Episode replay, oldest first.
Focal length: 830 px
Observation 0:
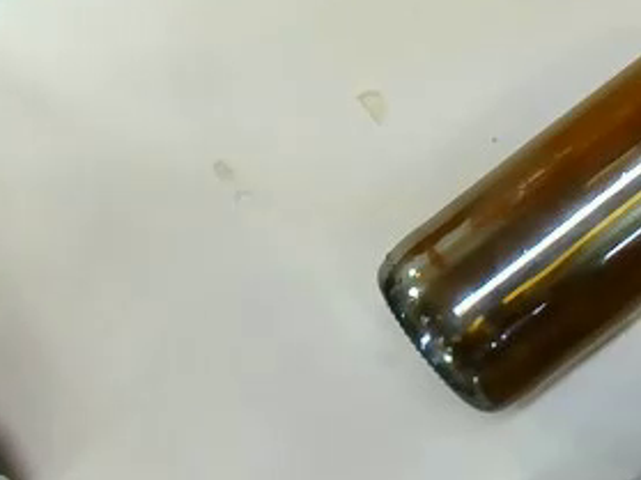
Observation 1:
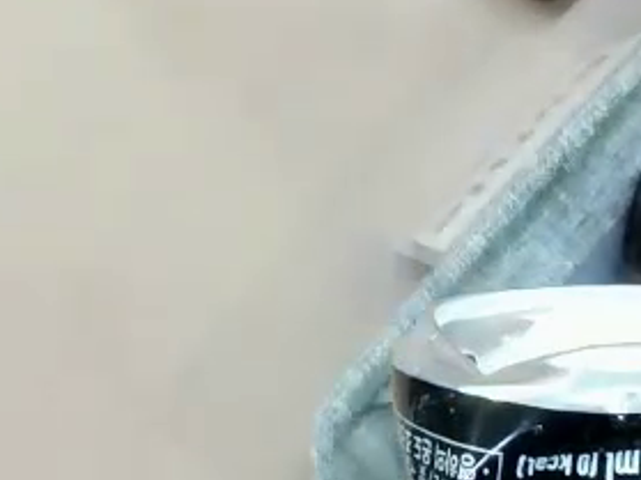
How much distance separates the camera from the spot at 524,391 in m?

0.095

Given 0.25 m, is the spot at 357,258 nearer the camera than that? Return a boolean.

False

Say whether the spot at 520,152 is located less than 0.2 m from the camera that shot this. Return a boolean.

False

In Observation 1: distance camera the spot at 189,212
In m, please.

0.370

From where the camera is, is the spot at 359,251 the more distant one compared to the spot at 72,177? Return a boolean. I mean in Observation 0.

False

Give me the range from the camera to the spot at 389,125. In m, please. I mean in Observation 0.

0.275

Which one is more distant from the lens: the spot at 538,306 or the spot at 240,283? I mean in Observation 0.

spot at 240,283

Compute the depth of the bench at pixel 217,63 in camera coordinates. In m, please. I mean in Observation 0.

0.310

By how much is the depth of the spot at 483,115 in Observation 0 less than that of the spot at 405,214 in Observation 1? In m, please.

0.091

